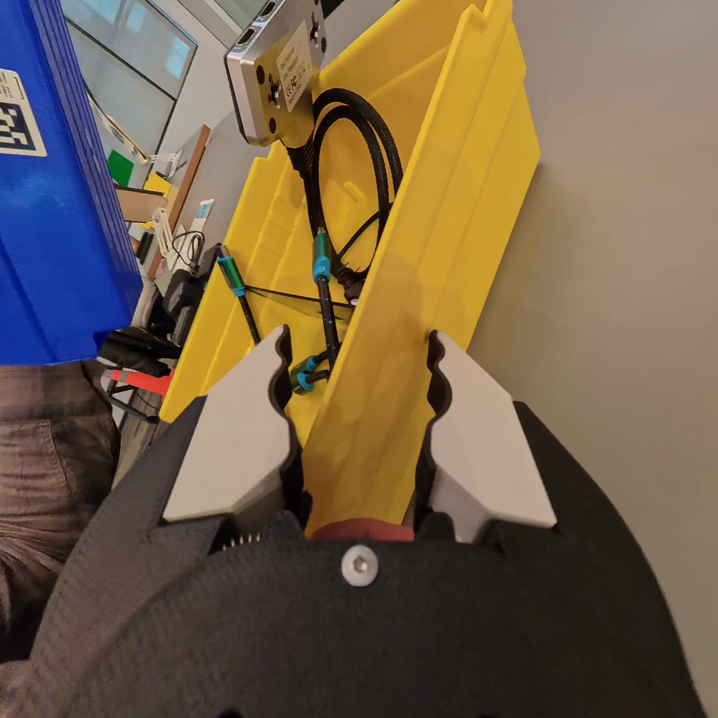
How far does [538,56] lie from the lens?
0.209 m

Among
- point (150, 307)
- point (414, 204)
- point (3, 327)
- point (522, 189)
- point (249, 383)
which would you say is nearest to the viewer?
point (249, 383)

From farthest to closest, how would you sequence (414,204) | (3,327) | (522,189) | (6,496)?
(6,496), (3,327), (522,189), (414,204)

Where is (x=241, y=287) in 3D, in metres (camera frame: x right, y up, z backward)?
(-0.097, 0.059, -0.250)

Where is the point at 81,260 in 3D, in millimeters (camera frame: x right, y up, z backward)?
(-191, 68, -207)

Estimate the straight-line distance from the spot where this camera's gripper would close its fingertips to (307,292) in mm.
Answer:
157

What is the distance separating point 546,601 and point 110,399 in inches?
165.63

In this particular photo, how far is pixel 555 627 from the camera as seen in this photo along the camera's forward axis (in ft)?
0.142

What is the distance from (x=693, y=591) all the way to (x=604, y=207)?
16.6 centimetres

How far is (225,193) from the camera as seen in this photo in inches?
33.08

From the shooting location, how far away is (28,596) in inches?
11.96

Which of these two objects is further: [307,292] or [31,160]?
[307,292]

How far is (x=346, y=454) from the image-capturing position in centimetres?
13.0

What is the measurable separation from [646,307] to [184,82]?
18.105 feet

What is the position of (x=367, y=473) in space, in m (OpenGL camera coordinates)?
(0.004, -0.054, -0.142)

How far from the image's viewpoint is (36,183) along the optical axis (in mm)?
185

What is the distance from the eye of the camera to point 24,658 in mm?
282

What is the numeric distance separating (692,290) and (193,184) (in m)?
1.761

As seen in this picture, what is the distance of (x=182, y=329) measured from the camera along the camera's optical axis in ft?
1.848

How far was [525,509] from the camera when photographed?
0.062m

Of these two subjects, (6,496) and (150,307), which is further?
(150,307)

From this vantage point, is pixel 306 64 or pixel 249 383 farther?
pixel 306 64

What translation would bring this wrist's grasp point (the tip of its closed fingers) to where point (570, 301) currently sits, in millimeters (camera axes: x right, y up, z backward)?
(108, 15, -1)

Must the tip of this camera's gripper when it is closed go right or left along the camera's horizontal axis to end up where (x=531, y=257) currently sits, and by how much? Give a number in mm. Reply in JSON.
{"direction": "right", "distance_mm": 100}

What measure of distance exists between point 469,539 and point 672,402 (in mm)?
114

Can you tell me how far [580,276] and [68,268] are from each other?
1.034ft

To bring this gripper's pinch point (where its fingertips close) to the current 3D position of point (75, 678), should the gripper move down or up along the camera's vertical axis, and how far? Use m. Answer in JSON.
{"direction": "down", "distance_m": 0.058}
